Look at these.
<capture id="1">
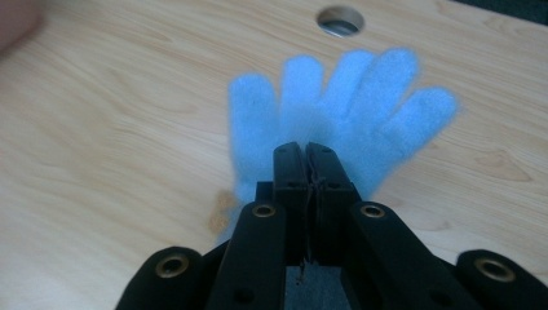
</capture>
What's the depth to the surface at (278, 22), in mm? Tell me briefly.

Maybe 291 mm.

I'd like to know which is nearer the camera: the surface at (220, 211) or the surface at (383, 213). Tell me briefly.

the surface at (383, 213)

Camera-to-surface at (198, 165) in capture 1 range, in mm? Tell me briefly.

Looks like 214 mm.

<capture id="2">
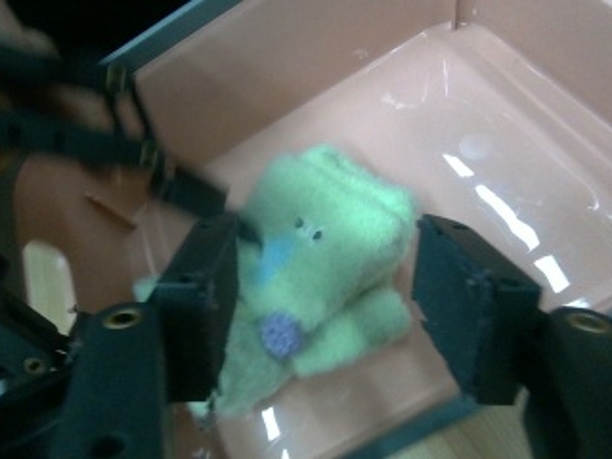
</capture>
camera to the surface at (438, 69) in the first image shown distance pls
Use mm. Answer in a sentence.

The camera is 257 mm from the surface at (438, 69) in the first image shown.

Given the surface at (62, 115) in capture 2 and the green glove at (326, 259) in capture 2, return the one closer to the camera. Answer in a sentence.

Pretty sure it's the surface at (62, 115) in capture 2.

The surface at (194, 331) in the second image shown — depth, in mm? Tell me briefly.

Estimated at 72 mm.

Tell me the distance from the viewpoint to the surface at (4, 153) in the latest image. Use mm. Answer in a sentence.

It's roughly 108 mm from the lens.

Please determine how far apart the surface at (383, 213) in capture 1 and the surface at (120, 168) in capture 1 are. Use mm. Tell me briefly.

~203 mm

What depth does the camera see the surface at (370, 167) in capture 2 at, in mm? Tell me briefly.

About 224 mm from the camera.

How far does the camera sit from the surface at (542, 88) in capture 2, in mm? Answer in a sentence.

I'd say 213 mm.

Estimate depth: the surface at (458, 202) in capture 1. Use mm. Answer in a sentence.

The camera is 198 mm from the surface at (458, 202) in capture 1.

